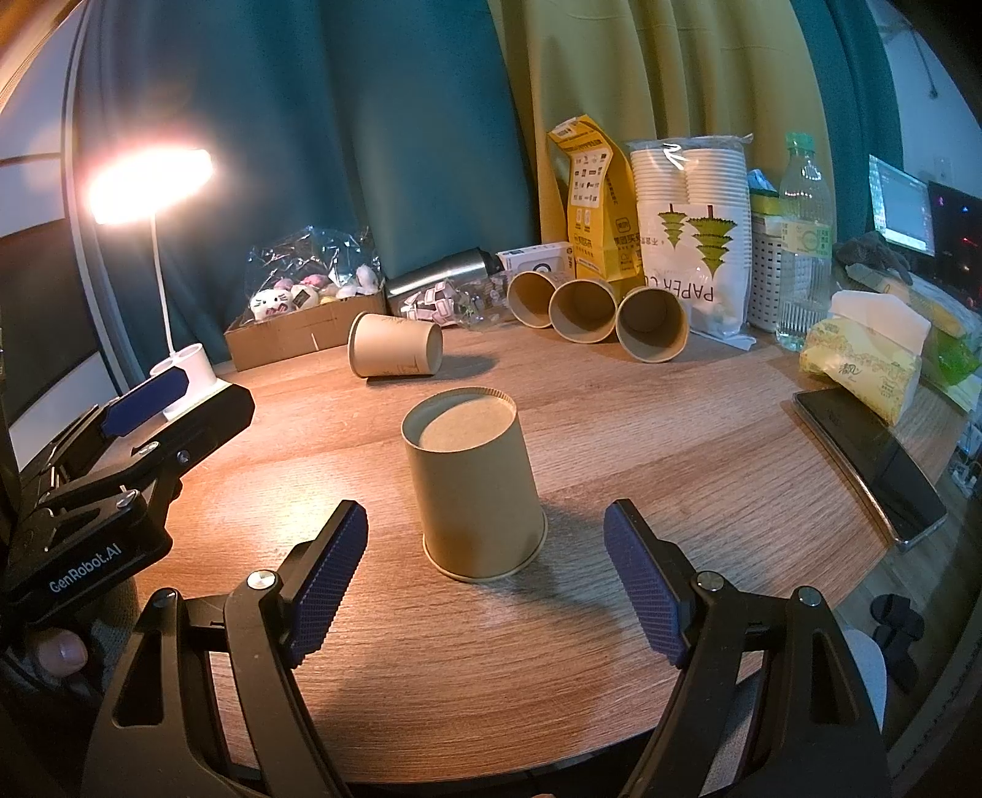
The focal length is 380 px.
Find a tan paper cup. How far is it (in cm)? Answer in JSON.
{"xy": [482, 516], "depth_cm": 15.7}
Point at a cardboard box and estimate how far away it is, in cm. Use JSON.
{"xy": [318, 328], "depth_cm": 49.3}
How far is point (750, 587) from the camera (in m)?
0.134
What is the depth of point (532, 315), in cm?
47.6
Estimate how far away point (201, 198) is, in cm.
41.2
